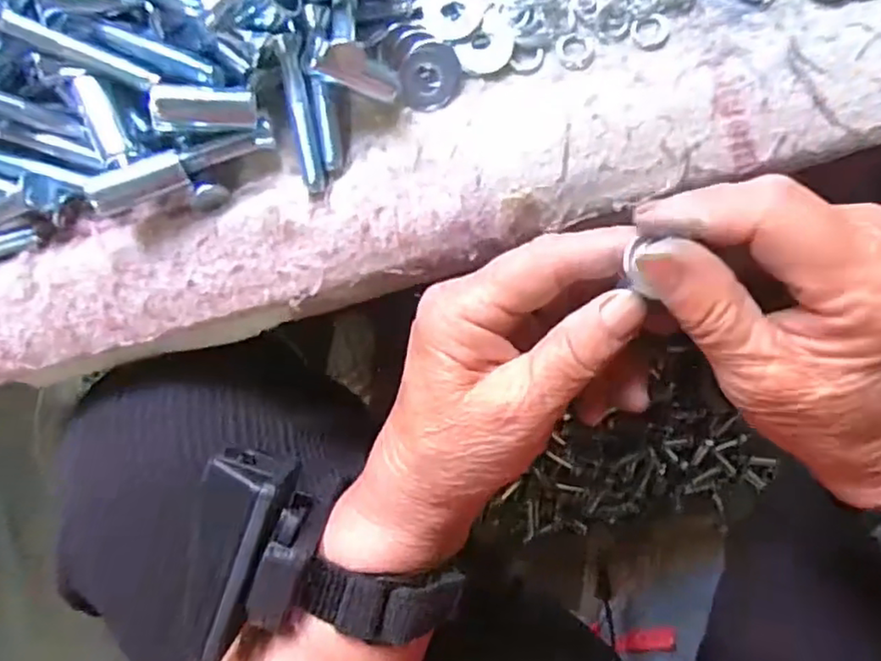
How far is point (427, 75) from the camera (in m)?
0.24
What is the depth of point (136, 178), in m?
0.23
